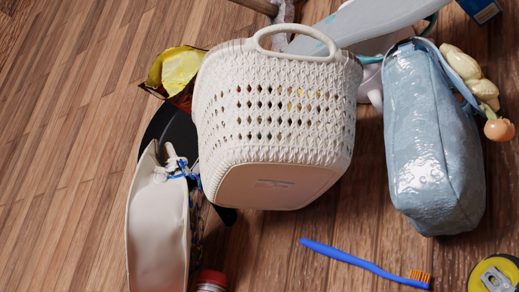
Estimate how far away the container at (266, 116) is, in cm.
62.2
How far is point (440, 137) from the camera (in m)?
0.456
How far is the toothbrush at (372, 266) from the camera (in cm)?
58.0
